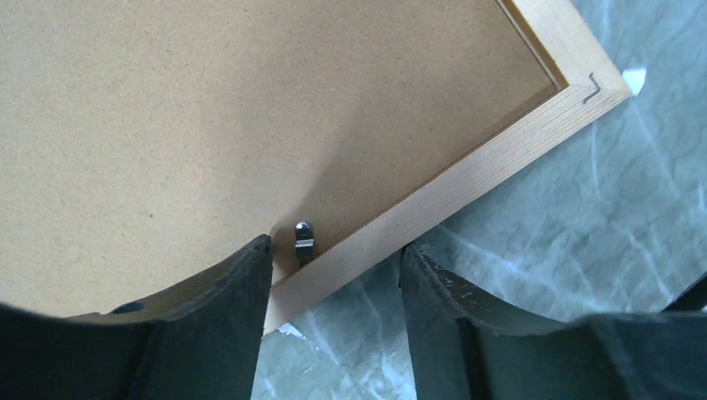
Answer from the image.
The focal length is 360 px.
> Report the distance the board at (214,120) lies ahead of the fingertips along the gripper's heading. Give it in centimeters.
It's 4.0 cm.
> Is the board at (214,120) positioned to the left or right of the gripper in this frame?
Hmm, left.
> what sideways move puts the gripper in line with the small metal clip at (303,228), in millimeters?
14 mm left to line up with the small metal clip at (303,228).
